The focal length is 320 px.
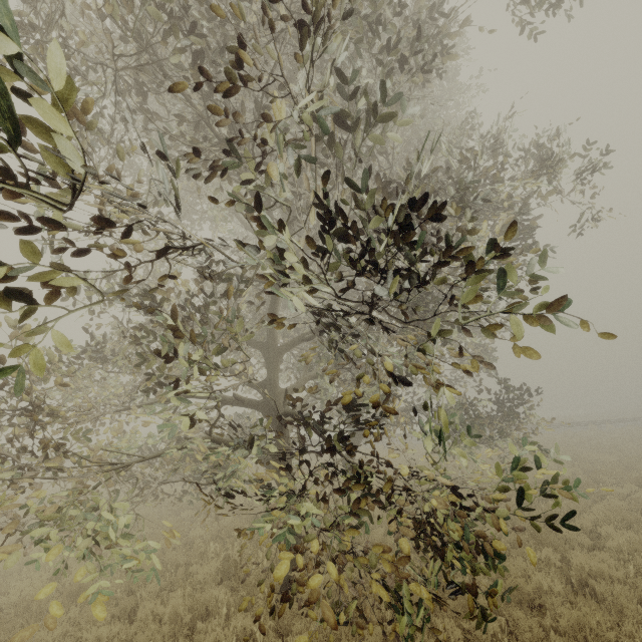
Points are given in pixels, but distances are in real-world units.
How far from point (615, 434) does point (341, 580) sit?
28532 millimetres

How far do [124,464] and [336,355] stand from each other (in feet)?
11.1

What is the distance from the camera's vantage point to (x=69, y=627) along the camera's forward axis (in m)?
5.47

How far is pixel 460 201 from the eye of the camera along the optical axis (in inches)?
189

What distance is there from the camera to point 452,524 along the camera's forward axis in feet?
10.9

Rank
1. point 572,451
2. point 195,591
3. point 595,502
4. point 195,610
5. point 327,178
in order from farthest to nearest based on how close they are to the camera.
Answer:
point 572,451 > point 595,502 > point 195,591 > point 195,610 > point 327,178

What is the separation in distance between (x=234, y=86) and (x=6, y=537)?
5.28 meters

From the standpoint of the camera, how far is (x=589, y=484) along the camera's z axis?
37.1 ft

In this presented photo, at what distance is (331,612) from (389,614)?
13.2ft

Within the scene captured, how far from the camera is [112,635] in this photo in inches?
200

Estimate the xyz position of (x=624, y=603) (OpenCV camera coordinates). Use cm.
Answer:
(468, 435, 495)

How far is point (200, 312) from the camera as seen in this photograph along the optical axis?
4.59 m

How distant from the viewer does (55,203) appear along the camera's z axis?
45.9 inches

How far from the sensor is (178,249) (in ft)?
6.63

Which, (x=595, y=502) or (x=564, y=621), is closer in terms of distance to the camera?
(x=564, y=621)

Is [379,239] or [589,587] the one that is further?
[589,587]

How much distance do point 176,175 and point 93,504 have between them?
17.4ft

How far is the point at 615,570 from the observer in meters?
5.84

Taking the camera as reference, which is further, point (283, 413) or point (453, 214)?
point (283, 413)

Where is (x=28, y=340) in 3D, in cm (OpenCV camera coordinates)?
(-368, 25, 404)

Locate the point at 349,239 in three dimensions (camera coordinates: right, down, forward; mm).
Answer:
(199, -570, 2236)

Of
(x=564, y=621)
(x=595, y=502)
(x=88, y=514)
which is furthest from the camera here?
(x=595, y=502)

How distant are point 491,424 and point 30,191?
481 inches
